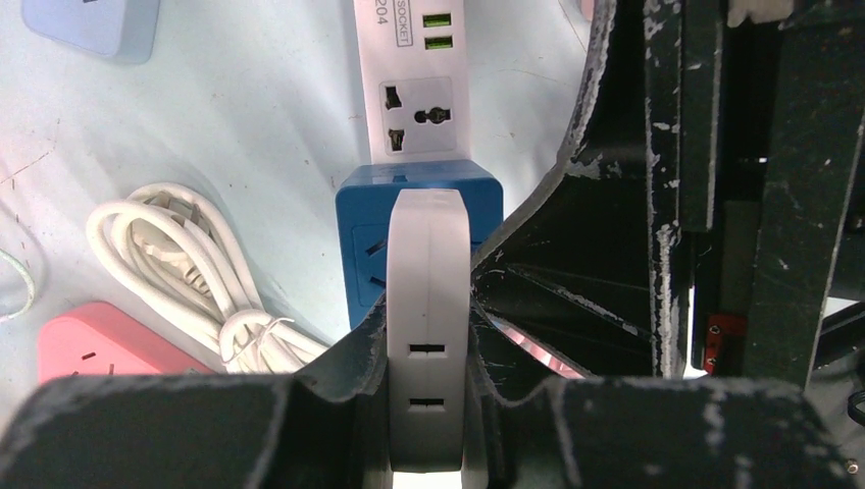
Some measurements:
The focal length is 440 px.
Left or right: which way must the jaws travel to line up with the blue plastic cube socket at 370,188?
left
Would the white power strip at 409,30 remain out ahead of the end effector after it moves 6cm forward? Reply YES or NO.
YES
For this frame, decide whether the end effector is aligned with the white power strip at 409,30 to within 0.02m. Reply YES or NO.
NO
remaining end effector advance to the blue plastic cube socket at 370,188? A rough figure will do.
about 0.03m
